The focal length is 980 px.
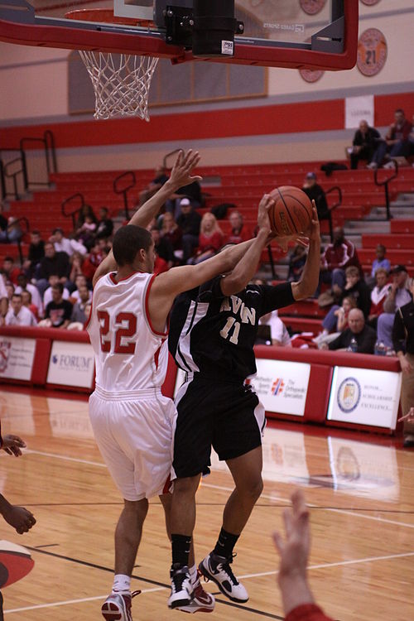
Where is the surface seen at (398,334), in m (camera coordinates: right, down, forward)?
(2.18, 0.27, 11.15)

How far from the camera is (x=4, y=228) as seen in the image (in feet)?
78.3

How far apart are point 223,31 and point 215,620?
364 centimetres

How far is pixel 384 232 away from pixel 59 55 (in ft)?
40.6

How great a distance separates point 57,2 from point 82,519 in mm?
3776

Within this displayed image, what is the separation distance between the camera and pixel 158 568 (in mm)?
6211

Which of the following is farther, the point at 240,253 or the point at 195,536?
the point at 195,536

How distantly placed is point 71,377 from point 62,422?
112 inches

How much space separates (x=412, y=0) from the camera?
1955 cm

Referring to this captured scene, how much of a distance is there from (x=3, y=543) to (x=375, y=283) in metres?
9.56

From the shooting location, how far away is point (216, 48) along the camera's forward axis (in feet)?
20.7

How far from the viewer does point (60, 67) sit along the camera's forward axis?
26453 millimetres

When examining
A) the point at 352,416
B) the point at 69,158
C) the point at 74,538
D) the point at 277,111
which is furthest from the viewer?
the point at 69,158

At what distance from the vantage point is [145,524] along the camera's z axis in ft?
24.5

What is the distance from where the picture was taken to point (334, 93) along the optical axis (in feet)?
69.4

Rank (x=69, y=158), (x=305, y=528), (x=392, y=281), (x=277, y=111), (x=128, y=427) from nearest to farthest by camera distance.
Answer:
(x=305, y=528), (x=128, y=427), (x=392, y=281), (x=277, y=111), (x=69, y=158)

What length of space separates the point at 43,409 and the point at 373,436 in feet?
14.8

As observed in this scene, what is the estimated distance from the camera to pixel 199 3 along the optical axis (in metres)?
6.35

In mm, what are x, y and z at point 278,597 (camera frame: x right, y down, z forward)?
(415, 1663, 5672)

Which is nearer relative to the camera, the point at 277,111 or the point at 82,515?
the point at 82,515

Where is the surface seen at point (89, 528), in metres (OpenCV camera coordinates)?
(-0.86, 1.61, 7.22)

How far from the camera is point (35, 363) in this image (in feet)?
51.2

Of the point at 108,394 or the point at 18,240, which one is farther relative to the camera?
the point at 18,240
